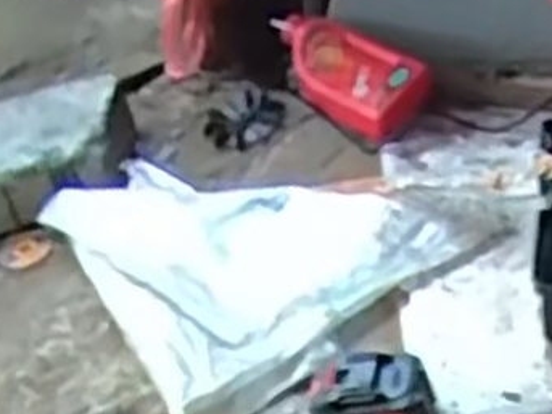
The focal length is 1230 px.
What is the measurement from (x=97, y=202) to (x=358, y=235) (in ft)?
1.11

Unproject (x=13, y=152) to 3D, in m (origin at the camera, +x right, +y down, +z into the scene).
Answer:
(-0.330, -0.068, 1.592)

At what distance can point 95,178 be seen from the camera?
5.149 ft

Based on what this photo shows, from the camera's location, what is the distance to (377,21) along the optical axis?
166.6 centimetres

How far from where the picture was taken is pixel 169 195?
150.5 cm

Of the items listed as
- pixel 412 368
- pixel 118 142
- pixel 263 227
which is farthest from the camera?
pixel 118 142

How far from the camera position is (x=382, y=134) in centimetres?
152.5

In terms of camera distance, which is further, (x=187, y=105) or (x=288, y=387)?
(x=187, y=105)

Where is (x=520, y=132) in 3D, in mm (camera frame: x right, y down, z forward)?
(300, -91, 1496)

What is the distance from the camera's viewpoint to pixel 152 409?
131.3 centimetres

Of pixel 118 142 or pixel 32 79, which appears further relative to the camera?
pixel 32 79

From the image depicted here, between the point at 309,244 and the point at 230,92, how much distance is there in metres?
0.36

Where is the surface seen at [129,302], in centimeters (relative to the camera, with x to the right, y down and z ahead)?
(-16.2, 10.6, 138.5)

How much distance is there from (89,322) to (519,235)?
1.718 ft

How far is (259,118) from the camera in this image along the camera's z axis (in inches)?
64.77

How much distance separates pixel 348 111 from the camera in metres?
1.53

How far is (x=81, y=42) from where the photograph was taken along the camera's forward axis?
213.6 centimetres

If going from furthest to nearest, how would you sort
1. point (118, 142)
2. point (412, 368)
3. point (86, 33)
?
point (86, 33), point (118, 142), point (412, 368)

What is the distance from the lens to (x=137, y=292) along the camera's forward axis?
1385 mm

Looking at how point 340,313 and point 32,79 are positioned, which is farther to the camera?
point 32,79

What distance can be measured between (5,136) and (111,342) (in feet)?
1.19

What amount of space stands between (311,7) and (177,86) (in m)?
0.22

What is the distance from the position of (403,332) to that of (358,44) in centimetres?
40.3
